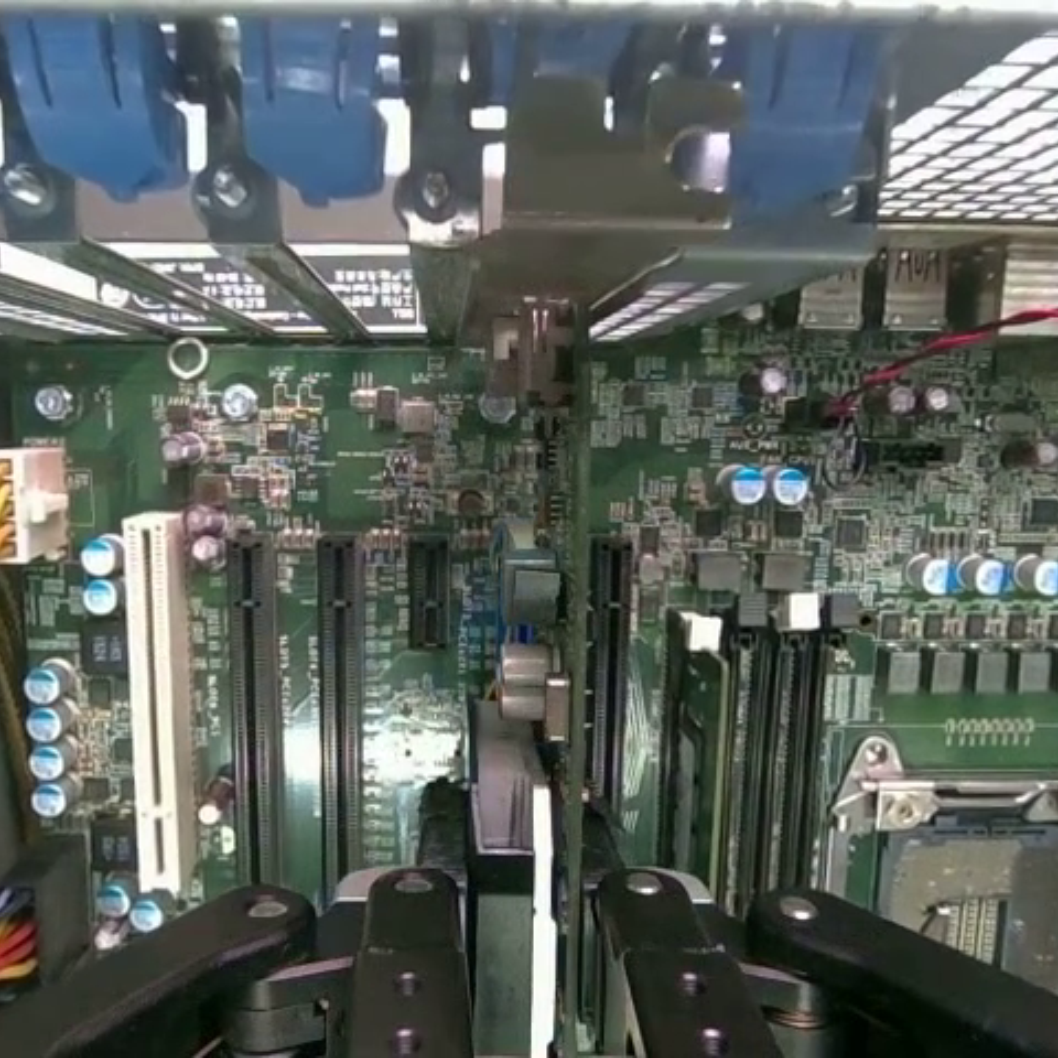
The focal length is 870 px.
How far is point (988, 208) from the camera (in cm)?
14.7
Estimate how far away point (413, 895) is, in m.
0.101
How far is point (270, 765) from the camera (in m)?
0.204
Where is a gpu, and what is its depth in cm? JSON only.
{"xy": [505, 838], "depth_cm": 12.2}
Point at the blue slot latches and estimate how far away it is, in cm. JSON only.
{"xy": [113, 113], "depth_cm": 7.3}
